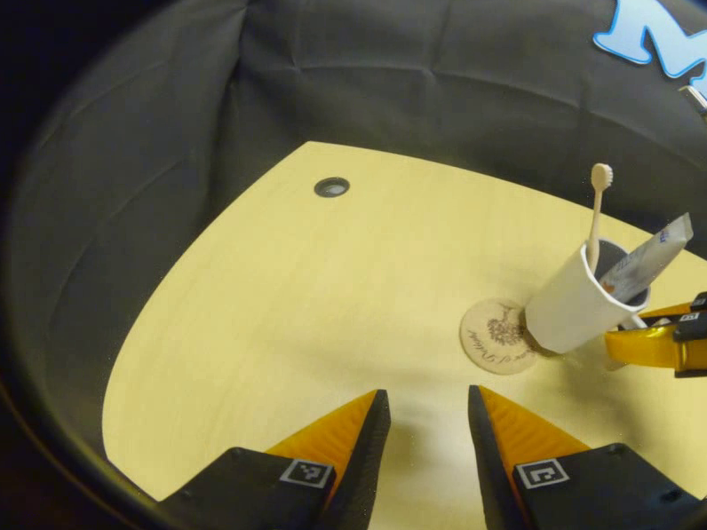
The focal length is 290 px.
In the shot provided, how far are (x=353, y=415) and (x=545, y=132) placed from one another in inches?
24.15

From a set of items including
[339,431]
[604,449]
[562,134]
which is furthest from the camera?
[562,134]

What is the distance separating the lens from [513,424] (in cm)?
8.6

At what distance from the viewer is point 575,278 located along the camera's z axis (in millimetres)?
179

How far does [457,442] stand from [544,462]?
0.20 meters

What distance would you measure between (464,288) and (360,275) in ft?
0.41

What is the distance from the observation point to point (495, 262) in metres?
0.34

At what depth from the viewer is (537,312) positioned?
0.23 m

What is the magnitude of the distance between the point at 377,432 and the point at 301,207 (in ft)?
1.26

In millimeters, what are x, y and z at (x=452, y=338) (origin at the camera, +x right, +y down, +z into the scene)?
(103, 91, 280)

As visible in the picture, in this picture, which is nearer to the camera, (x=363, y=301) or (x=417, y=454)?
(x=417, y=454)

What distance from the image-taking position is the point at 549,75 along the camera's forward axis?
1.050ft

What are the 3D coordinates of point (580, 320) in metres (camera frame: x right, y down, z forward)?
(0.188, 0.055, 0.179)

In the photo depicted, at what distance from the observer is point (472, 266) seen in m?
0.33

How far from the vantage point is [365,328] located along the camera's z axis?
299 mm

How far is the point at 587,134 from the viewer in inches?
14.14

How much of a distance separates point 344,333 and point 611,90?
657 millimetres

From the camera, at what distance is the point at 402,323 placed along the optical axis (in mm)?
298

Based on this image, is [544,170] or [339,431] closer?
[339,431]

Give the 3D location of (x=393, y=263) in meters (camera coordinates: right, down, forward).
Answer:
(0.049, -0.003, 0.349)

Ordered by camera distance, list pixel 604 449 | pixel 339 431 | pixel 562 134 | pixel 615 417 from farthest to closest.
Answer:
pixel 562 134
pixel 615 417
pixel 339 431
pixel 604 449

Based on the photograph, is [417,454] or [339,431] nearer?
[339,431]

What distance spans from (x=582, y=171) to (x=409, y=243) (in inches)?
17.50
